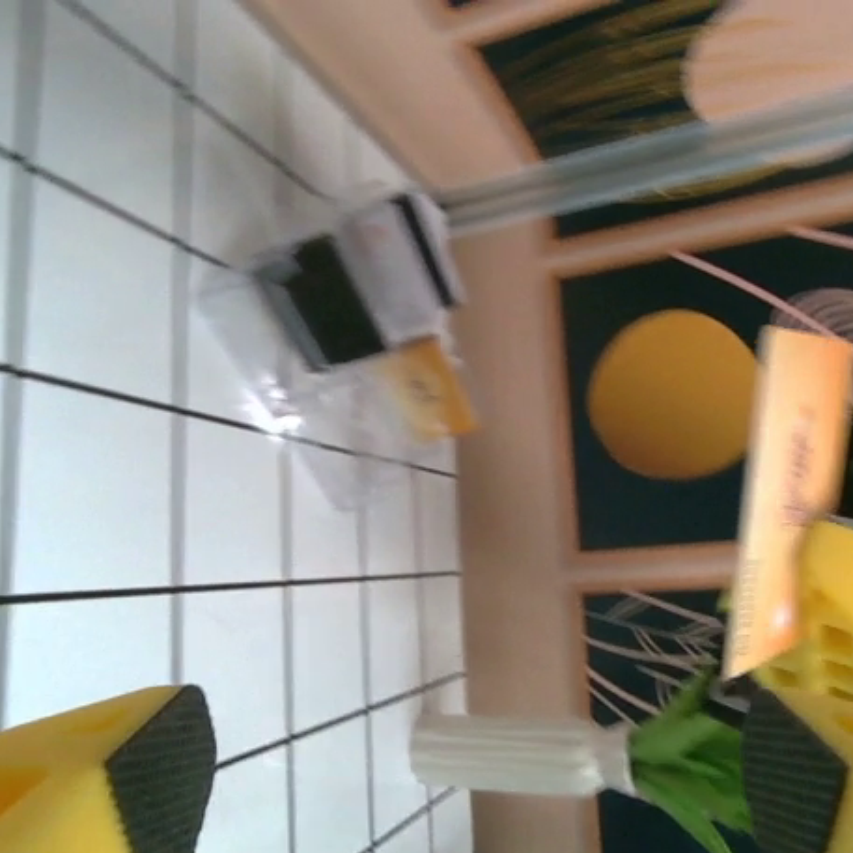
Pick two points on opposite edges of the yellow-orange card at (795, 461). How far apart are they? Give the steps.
True span ~ 8.5 cm
Edges: (774, 655), (810, 334)
Apparent span = sqrt((810 - 774)**2 + (655 - 334)**2) = 323 px
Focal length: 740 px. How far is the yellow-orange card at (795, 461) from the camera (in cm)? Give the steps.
Depth = focal length * true span / apparent span = 740 * 8.5 / 323 = 19.5 cm
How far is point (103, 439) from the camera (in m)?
0.367
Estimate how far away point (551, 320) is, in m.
0.829
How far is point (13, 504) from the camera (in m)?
0.320
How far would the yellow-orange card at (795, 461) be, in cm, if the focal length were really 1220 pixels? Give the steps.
Depth = focal length * true span / apparent span = 1220 * 8.5 / 323 = 32.1 cm
